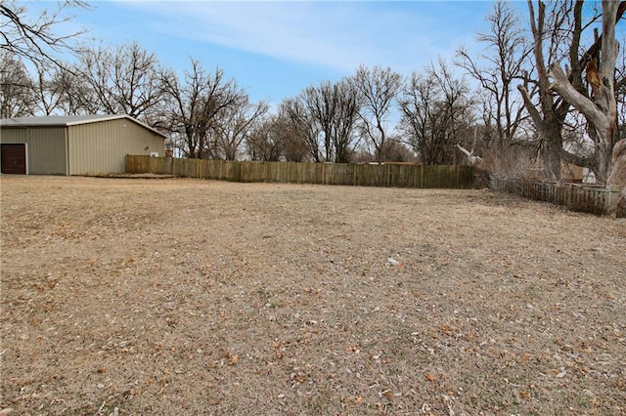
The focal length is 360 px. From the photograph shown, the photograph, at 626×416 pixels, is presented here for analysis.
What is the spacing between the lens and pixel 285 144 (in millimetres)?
35469

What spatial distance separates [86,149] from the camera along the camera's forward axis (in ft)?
62.6

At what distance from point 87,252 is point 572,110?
14950mm

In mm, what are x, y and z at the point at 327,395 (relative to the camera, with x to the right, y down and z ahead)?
(82, 1085, 2096)

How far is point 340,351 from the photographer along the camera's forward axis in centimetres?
256

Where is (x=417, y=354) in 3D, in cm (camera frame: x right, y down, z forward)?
(72, 101, 251)

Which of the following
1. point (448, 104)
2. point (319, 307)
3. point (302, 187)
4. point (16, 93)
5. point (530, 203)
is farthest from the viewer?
point (448, 104)

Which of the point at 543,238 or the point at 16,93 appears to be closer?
the point at 543,238

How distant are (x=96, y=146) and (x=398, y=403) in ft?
71.8

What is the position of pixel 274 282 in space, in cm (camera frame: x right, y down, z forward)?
(-40, 78, 378)

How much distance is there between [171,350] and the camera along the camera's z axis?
256cm

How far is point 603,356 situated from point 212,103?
3096 cm

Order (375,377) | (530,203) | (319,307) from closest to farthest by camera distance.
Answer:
1. (375,377)
2. (319,307)
3. (530,203)

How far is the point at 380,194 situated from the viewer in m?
12.8

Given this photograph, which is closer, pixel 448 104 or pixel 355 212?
pixel 355 212

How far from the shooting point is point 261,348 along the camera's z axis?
260cm

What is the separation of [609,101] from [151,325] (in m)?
12.4

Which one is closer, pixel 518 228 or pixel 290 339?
pixel 290 339

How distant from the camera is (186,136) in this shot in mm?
31609

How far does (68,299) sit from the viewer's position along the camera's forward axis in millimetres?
3355

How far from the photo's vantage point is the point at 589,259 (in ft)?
14.9

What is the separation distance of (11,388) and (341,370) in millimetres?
1960

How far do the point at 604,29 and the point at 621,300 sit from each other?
34.1ft
